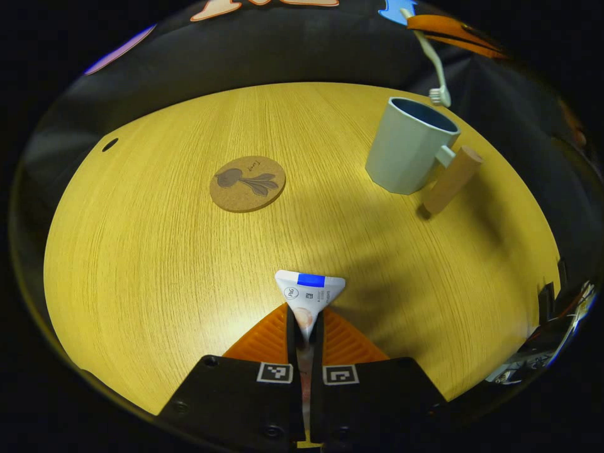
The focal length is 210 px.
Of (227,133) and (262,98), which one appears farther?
(262,98)

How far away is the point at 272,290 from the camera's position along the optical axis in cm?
14.8

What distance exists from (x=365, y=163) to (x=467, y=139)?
367 millimetres

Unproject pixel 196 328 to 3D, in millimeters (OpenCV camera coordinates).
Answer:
(-86, 92, 126)

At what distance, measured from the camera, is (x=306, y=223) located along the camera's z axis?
181mm

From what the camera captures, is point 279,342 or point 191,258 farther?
point 191,258

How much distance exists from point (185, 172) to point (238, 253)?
5.83 inches

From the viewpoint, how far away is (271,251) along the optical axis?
165 millimetres

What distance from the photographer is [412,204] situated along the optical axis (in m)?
0.202

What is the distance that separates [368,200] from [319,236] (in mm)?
74

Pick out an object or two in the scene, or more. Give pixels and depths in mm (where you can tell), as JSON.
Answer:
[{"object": "wooden handle", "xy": [452, 180], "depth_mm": 119}, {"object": "white toothpaste tube", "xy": [309, 292], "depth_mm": 123}, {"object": "round cork coaster", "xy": [247, 183], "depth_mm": 198}, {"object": "tabletop", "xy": [109, 145]}, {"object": "pale toothbrush", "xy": [427, 47]}, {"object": "pale cup", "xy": [407, 151], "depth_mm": 145}]

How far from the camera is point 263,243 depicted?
0.168 metres

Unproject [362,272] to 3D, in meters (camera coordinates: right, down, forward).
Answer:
(0.050, 0.044, 0.158)

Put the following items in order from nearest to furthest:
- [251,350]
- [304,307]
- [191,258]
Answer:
[251,350]
[304,307]
[191,258]

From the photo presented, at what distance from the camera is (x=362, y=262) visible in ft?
0.536

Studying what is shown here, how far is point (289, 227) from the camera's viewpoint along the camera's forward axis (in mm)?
178

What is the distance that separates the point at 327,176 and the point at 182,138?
0.811 ft

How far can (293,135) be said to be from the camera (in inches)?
10.26
